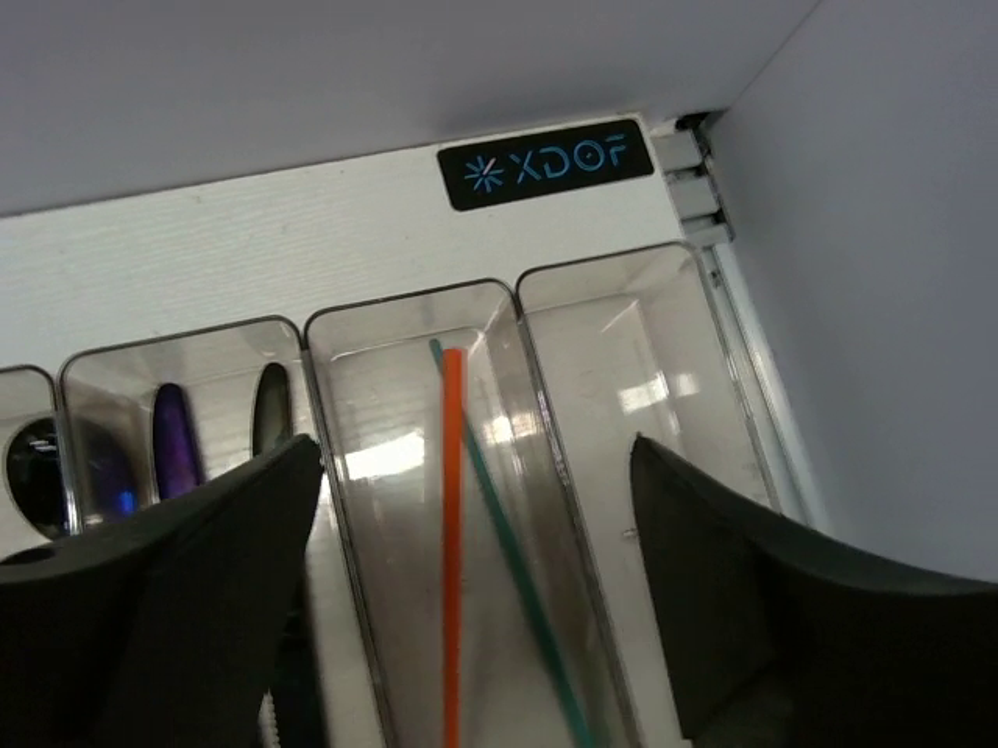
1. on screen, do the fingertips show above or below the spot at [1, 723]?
Above.
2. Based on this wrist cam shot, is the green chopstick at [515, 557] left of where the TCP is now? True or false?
False.
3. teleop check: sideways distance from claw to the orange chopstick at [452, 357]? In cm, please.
Left by 1.6 centimeters.
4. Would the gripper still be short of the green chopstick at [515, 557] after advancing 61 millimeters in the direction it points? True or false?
False.
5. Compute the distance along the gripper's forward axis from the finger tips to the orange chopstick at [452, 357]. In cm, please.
10.5 centimeters.
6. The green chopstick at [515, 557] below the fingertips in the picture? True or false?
True.
